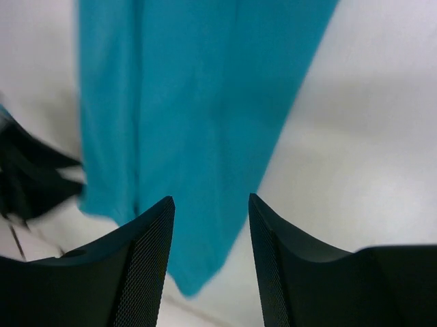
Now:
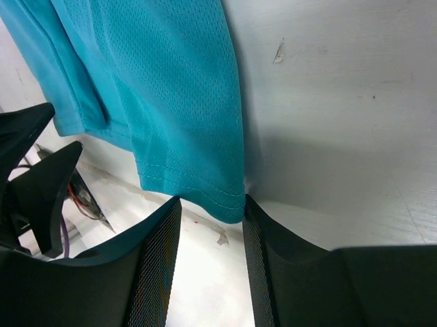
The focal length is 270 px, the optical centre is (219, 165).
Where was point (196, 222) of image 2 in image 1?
out of view
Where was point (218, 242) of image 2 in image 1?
out of view
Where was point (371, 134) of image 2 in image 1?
out of view
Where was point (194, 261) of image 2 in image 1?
out of view
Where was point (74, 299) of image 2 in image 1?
on the gripper
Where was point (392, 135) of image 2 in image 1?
out of view
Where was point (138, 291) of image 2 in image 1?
on the gripper
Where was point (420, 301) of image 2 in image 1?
on the gripper
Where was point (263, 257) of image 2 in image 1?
on the gripper
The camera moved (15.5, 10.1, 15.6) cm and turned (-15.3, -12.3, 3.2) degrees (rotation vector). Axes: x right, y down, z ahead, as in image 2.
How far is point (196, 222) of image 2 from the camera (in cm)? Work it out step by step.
In image 1: out of view, so can't triangulate
Estimated depth ≈ 20.2 cm
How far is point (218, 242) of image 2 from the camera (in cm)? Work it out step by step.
In image 1: out of view, so can't triangulate
Estimated depth ≈ 19.0 cm
